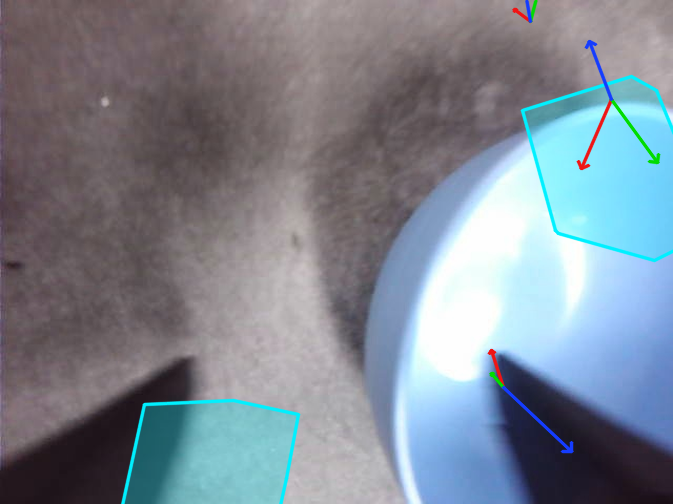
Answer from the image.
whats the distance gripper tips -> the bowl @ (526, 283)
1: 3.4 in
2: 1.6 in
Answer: 1
